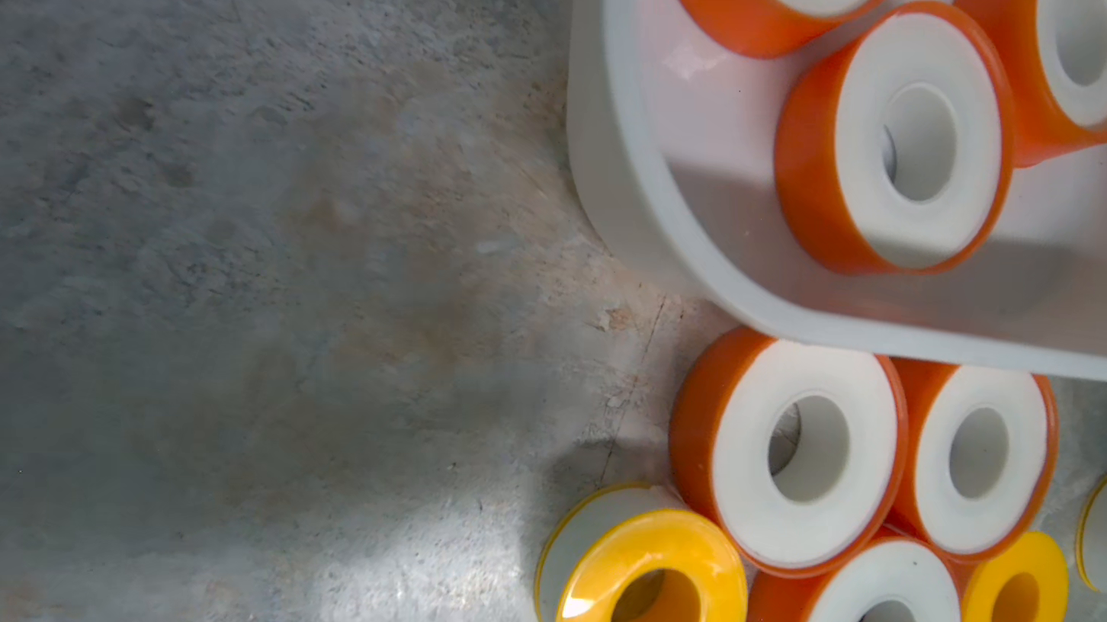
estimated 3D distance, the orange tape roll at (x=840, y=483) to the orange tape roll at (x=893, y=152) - 10.2 centimetres
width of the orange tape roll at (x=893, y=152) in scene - 7.6 centimetres
